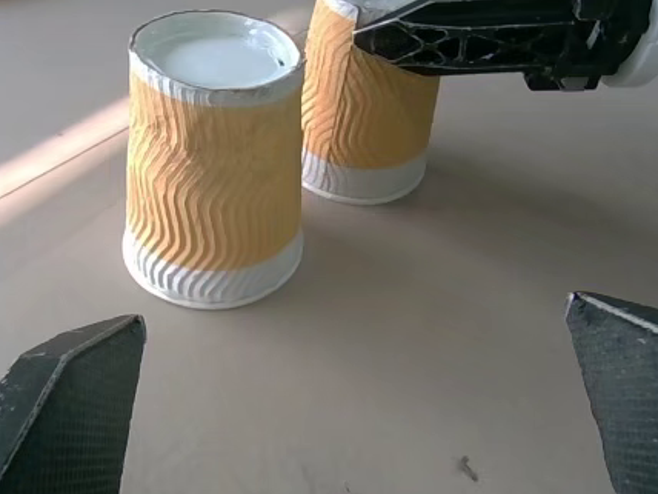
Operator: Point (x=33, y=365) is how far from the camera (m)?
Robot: That's 0.070 metres.
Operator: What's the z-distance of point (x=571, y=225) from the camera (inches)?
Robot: I'd say 11.5 inches.
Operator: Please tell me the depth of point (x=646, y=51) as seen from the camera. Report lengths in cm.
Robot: It's 21.7 centimetres away.
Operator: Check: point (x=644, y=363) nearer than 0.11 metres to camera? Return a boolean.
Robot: True
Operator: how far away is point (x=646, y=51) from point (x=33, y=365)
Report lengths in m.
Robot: Around 0.221 metres.
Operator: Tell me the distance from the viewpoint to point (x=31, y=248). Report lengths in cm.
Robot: Its depth is about 22.8 centimetres.
